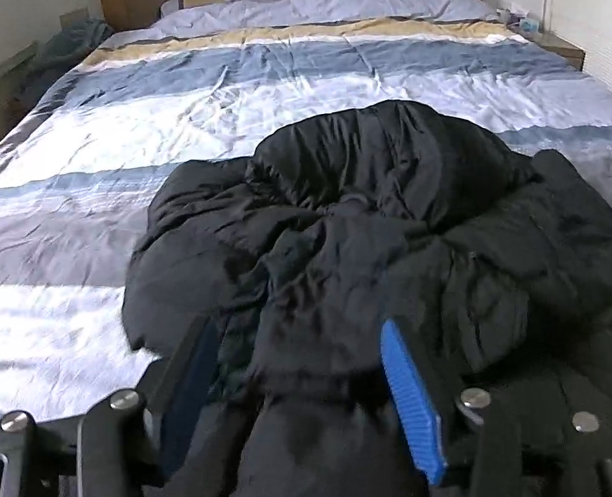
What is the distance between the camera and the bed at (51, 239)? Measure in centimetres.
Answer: About 47.5cm.
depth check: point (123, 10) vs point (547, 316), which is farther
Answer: Point (123, 10).
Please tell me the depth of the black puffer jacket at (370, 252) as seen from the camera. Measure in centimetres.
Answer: About 29.9cm.
